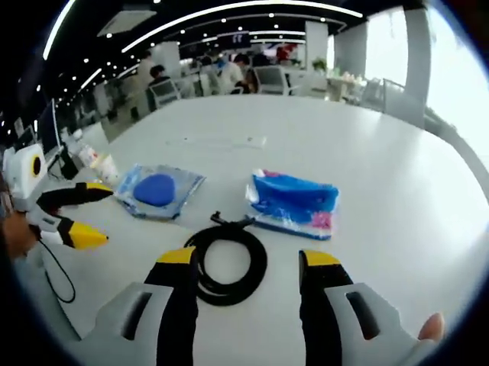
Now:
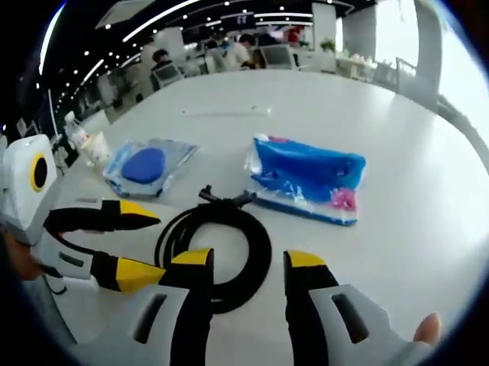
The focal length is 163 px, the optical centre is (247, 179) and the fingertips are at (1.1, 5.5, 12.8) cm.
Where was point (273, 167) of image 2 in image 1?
[267, 197]
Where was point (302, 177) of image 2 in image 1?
[290, 204]
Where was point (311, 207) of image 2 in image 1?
[296, 226]
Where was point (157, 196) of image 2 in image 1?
[172, 218]
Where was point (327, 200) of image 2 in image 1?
[309, 221]
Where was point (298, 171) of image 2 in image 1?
[287, 200]
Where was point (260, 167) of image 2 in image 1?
[257, 197]
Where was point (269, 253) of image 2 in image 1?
[265, 262]
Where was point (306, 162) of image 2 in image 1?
[292, 193]
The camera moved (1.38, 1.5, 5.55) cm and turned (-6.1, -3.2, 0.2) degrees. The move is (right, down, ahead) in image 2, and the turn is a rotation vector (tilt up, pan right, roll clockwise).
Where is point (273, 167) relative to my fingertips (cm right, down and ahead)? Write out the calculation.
Same point in image 1: (267, 197)
Lens distortion: small
With the camera's turn undone = (267, 197) rotated by (6.1, 3.2, -0.2) degrees = (276, 180)
Disparity in y = 180 - 167 = 13 px
Pixels from centre = 180 - 179 = 1 px
Depth = (focal length * move down - pixels from centre * move ahead) / disparity = (163 * 1.5 - 1 * 5.55) / 13 = (244.5 - 5.55) / 13 = 238.95 / 13 = 18.4 cm
Right of the camera = (x - centre x) * depth / focal length = (273 - 247) * 18.4 / 163 = 2.9 cm
Down from the camera = (y - centre y) * depth / focal length = (167 - 179) * 18.4 / 163 = -1.4 cm
From the fingertips = (right, down, depth) - fingertips = (2.9, -1.4, 18.4) - (1.1, 5.5, 12.8) = (1.8, -6.9, 5.6) cm
Between the fingers? no
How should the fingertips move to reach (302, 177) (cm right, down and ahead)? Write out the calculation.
Same point in image 1: (290, 204)
Lens distortion: too large to triangulate
Depth by eye: about 17.7 cm
Right of the camera: about 6.2 cm
Down from the camera: about -0.3 cm
From the fingertips = (right, down, depth) - fingertips = (6.2, -0.3, 17.7) - (1.1, 5.5, 12.8) = (5.1, -5.8, 4.9) cm
Between the fingers? no
